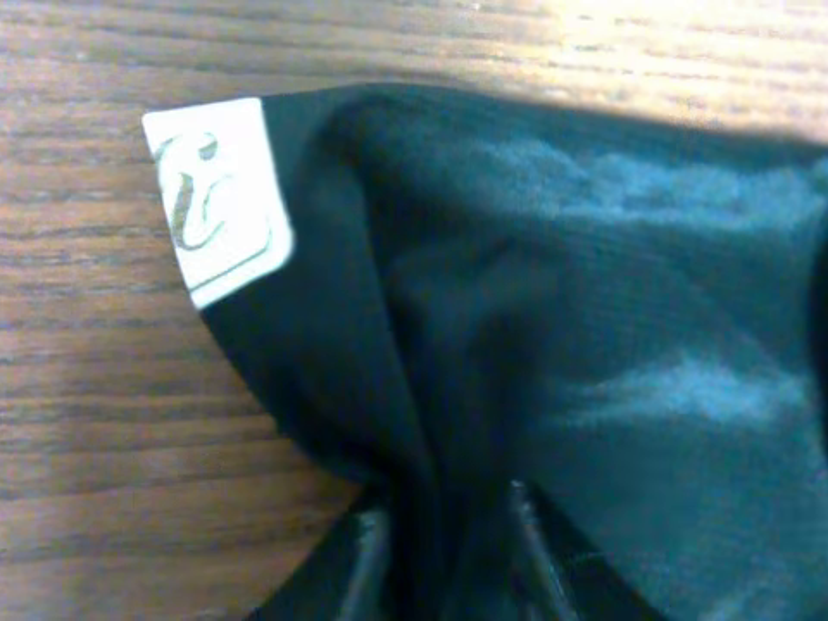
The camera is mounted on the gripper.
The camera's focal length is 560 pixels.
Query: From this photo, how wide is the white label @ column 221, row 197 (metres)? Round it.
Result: roughly 0.02 metres
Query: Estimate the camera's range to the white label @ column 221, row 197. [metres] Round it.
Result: Around 0.10 metres.
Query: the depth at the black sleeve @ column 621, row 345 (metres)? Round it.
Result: Close to 0.11 metres.
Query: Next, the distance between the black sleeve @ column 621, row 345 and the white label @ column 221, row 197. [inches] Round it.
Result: 3 inches
